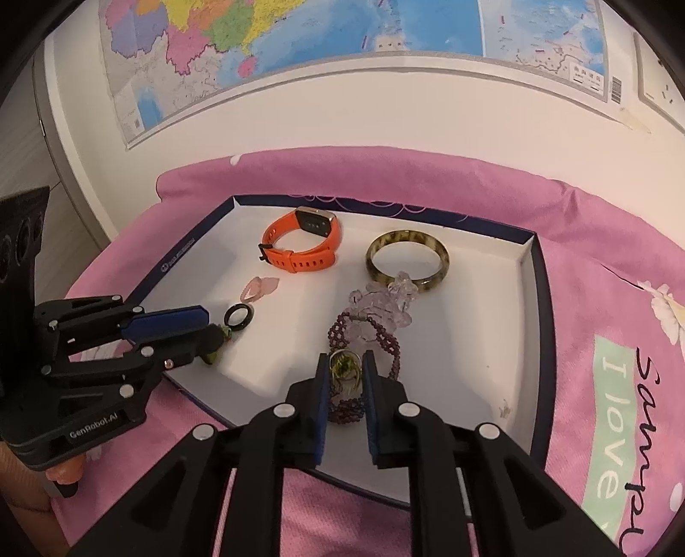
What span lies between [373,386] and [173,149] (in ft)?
1.872

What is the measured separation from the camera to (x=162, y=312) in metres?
0.133

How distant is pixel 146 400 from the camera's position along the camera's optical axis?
3.39 inches

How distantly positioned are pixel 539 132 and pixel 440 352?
0.778 feet

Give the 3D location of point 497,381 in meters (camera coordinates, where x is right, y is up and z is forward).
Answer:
(0.086, -0.048, 0.124)

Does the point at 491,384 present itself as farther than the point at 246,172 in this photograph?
No

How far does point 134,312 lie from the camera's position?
0.405ft

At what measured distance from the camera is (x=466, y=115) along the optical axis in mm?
193

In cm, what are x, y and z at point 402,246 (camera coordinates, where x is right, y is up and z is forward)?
(4.6, 4.0, 20.4)

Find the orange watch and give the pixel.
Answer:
[299,248]

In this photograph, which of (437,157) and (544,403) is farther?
(437,157)

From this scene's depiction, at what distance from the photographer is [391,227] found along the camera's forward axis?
0.686 ft

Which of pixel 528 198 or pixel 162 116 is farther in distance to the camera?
pixel 162 116

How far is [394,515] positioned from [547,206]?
28.6 centimetres

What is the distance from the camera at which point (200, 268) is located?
0.742 ft

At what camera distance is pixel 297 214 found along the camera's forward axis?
0.225 m

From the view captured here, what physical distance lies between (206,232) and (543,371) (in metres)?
0.301

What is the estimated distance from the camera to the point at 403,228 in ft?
0.672
